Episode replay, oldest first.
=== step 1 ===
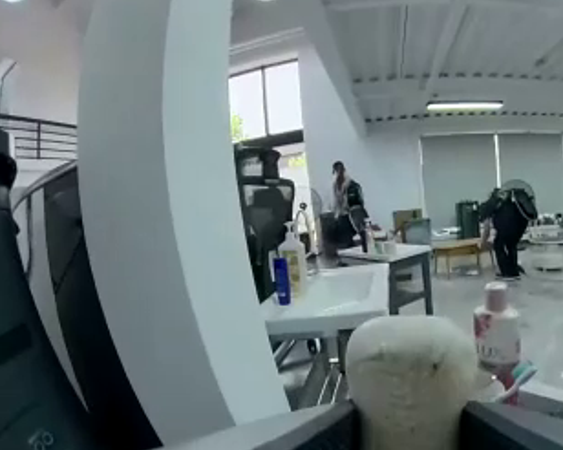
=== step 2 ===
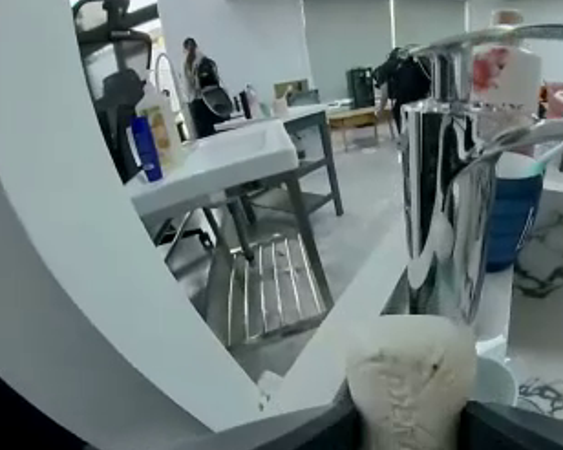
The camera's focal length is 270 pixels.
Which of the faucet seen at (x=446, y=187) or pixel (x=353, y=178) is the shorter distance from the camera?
the faucet seen at (x=446, y=187)
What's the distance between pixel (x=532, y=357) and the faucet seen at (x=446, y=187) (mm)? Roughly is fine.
Close to 280 mm.
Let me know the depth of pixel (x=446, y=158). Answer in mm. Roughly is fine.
Depth: 90 mm.
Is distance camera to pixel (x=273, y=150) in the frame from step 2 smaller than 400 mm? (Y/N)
N.
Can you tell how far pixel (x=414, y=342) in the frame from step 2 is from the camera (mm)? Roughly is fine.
Its depth is about 79 mm.
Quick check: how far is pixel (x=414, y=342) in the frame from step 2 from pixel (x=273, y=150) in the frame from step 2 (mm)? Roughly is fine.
I get 602 mm.
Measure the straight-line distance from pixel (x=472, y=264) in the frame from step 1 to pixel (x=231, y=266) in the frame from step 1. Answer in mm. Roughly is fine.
Just about 4470 mm.
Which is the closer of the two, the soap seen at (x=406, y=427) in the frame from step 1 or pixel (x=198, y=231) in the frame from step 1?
I'd say the soap seen at (x=406, y=427) in the frame from step 1.
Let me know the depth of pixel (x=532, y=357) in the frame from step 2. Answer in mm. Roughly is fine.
Depth: 193 mm.
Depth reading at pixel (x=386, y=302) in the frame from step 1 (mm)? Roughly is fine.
It's roughly 794 mm from the lens.
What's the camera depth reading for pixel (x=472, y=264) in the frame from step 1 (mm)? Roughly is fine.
Pixel (x=472, y=264) in the frame from step 1 sits about 3704 mm away.
